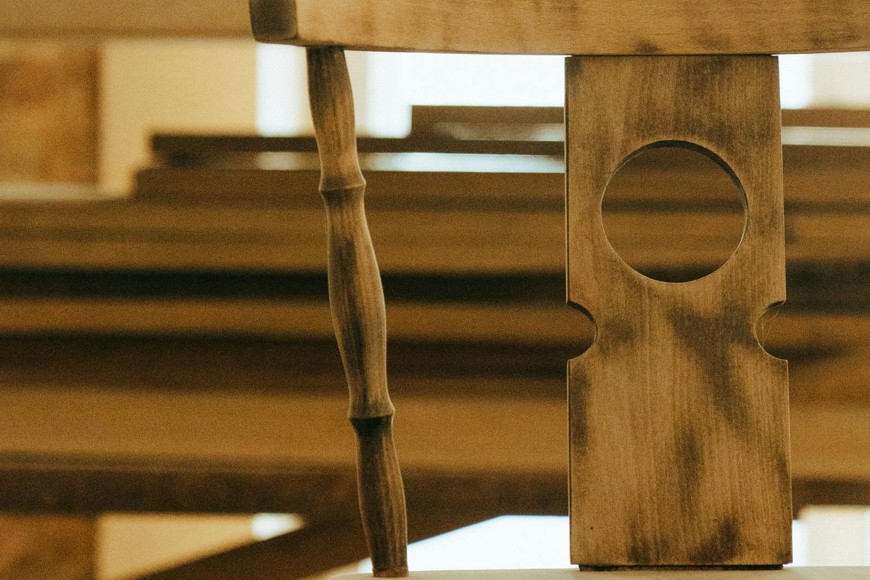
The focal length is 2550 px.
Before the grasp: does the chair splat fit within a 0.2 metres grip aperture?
Yes.
